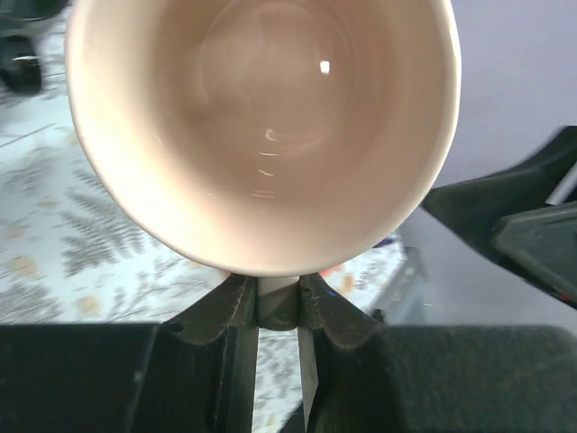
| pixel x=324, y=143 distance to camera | 12.7 cm |
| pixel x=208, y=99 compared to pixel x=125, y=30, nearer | pixel x=125, y=30 |
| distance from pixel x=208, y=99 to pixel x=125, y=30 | 3.9 cm |
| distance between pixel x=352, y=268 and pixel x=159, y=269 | 33.4 cm |
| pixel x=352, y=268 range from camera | 57.8 cm |
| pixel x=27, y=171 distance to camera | 27.2 cm |
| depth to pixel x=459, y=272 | 71.9 cm |
